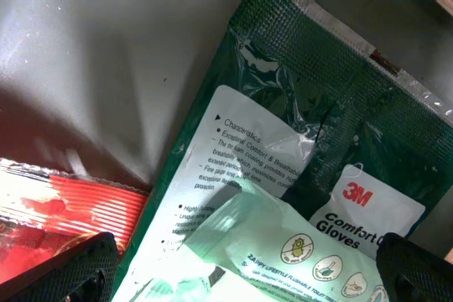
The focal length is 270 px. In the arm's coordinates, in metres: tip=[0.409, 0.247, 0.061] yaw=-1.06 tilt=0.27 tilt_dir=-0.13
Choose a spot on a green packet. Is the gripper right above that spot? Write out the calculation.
Green packet: pixel (257, 242)
Spot straight below the gripper: (242, 247)
Gap right in the image ≈ 0.005 m
Gap up in the image ≈ 0.003 m
Image right, in the arm's axes = (cos(yaw), sin(yaw)) = (cos(-1.06), sin(-1.06)) = (0.489, -0.872)
Image up, in the arm's axes = (-sin(yaw), cos(yaw)) = (0.872, 0.489)
Move = gap right · image right + gap up · image up = 0.005 · (0.489, -0.872) + 0.003 · (0.872, 0.489) = (0.005, -0.003) m
Target = tip + move = (0.409, 0.247) + (0.005, -0.003) = (0.414, 0.244) m
Distance to move = √(0.005² + (-0.003)²) = 0.006 m
Lined up (within 0.02 m)? 0.006 < 0.02, so yes
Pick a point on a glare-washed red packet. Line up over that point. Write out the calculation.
Glare-washed red packet: pixel (43, 210)
Spot straight below the gripper: (242, 247)
Gap right in the image ≈ -0.073 m
Gap up in the image ≈ 0.009 m
Image right, in the arm's axes = (cos(yaw), sin(yaw)) = (cos(-1.06), sin(-1.06)) = (0.489, -0.872)
Image up, in the arm's axes = (-sin(yaw), cos(yaw)) = (0.872, 0.489)
Move = gap right · image right + gap up · image up = -0.073 · (0.489, -0.872) + 0.009 · (0.872, 0.489) = (-0.028, 0.068) m
Target = tip + move = (0.409, 0.247) + (-0.028, 0.068) = (0.381, 0.315) m
Distance to move = √((-0.028)² + 0.068²) = 0.074 m
Already lined up (within 0.02 m)? 0.074 ≥ 0.02, so no
